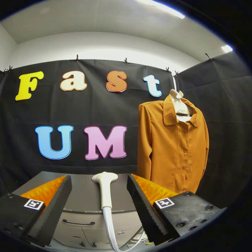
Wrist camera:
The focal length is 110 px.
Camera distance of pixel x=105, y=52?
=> Roughly 1.004 metres
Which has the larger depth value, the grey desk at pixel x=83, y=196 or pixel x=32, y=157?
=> Pixel x=32, y=157
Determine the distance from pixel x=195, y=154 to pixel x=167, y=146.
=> Roughly 0.206 metres
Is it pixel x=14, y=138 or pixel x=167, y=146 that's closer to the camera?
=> Pixel x=167, y=146
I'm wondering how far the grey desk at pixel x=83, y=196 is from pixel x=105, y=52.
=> Roughly 1.402 metres
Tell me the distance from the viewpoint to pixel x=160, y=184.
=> Roughly 0.419 metres
